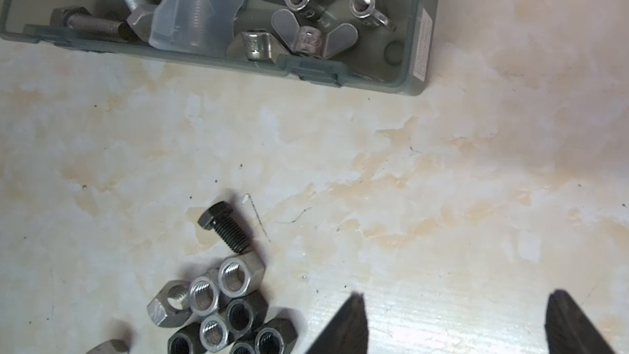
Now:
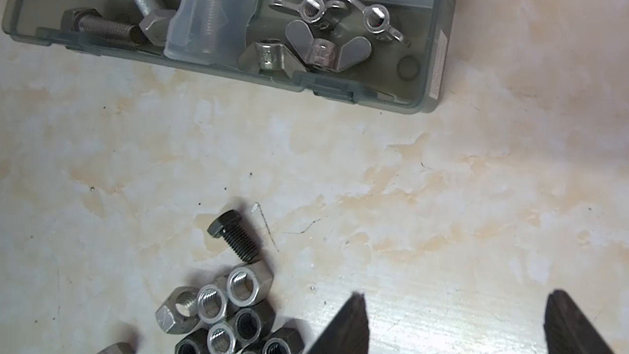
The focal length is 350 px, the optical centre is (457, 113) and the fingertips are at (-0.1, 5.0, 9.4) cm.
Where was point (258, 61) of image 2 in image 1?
[245, 51]
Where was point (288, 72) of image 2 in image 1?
[274, 58]
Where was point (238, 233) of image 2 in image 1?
[229, 224]
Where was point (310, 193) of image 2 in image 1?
[301, 182]
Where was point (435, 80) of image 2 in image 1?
[419, 60]
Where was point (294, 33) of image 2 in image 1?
[280, 22]
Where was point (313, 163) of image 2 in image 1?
[303, 151]
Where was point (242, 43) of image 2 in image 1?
[229, 35]
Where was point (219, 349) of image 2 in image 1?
[211, 342]
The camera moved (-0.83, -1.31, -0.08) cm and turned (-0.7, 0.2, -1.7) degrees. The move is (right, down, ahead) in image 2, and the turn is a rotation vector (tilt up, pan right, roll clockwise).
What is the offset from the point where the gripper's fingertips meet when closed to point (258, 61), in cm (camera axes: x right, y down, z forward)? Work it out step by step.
Match in image 1: (245, 51)
Lens distortion: small
Corrected for the turn = (245, 51) rotated by (0.7, -0.2, 1.7) degrees = (245, 40)
Shift in y = 40 − 61 = -21 px
Pixels from centre = 40 − 113 = -73 px
Depth = (focal length × move down − pixels from centre × move ahead) ÷ shift = (350 × (-1.31) − (-73) × (-0.08)) ÷ (-21) = (-458.5 − 5.84) ÷ (-21) = -464.34 ÷ (-21) = 22.1 cm
Right of the camera ≈ -12.6 cm
Down from the camera ≈ -3.0 cm
Offset = (right, down, depth) − fingertips = (-12.6, -3.0, 22.1) − (-0.1, 5.0, 9.4) = (-12.5, -8.0, 12.7) cm
Is that point where the fingertips would close? no
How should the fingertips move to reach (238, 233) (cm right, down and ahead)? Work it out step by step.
Match in image 1: (229, 224)
Lens distortion: small
Corrected for the turn = (229, 224) rotated by (0.7, -0.2, 1.7) degrees = (225, 213)
Shift in y = 213 − 233 = -20 px
Pixels from centre = 213 − 113 = 100 px
Depth = (focal length × move down − pixels from centre × move ahead) ÷ shift = (350 × (-1.31) − 100 × (-0.08)) ÷ (-20) = (-458.5 − (-8)) ÷ (-20) = -450.5 ÷ (-20) = 22.5 cm
Right of the camera ≈ -14.1 cm
Down from the camera ≈ 7.3 cm
Offset = (right, down, depth) − fingertips = (-14.1, 7.3, 22.5) − (-0.1, 5.0, 9.4) = (-14.0, 2.3, 13.1) cm
Is that point where the fingertips would close? no
